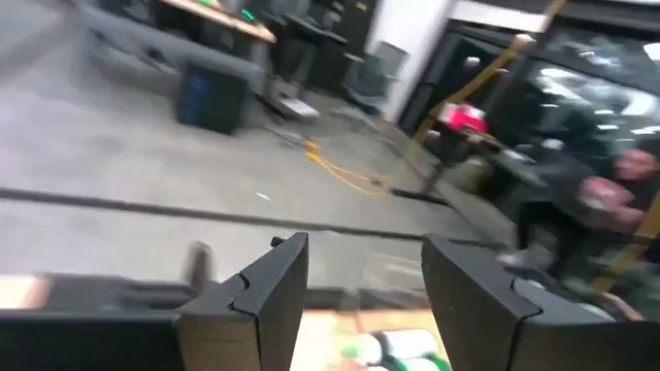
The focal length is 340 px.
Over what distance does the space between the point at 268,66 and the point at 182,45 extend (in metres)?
1.163

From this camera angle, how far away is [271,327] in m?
0.067

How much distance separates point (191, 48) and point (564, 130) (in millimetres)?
3672

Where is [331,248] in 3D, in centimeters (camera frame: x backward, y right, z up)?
(-205.9, -0.8, -36.9)

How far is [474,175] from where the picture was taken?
13.653ft

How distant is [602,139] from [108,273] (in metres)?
4.088

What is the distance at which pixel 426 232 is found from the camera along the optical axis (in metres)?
2.808

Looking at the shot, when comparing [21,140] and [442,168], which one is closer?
[21,140]

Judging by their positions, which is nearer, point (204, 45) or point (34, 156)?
point (34, 156)

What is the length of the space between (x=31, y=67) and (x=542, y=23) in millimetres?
4857

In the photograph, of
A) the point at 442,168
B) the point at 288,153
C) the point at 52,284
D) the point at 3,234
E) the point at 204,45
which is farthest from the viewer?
the point at 442,168

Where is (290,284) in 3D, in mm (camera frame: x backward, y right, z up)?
(-80, -10, -23)

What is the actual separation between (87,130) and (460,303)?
2511mm

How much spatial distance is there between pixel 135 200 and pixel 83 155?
0.455m

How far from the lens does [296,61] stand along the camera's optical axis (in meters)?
3.705

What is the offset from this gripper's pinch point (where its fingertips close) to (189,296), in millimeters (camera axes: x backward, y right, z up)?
(-214, -150, -86)

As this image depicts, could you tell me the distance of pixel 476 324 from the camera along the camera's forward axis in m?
0.072

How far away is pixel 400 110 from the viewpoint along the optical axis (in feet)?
17.717

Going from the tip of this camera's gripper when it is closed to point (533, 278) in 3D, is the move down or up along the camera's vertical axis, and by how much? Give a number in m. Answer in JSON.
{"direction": "down", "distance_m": 0.163}

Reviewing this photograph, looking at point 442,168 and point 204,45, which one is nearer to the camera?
point 204,45

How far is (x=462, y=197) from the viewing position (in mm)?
3959

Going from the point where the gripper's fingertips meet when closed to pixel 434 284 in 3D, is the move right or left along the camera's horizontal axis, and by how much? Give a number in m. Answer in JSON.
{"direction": "right", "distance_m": 0.018}

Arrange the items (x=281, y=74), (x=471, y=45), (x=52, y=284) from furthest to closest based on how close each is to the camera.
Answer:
(x=471, y=45)
(x=281, y=74)
(x=52, y=284)

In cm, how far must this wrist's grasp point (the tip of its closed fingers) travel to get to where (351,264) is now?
195.1

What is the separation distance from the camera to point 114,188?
1708 millimetres

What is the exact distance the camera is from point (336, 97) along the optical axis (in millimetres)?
4868

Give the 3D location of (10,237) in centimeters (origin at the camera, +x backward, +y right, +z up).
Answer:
(-124.7, -121.3, -18.3)
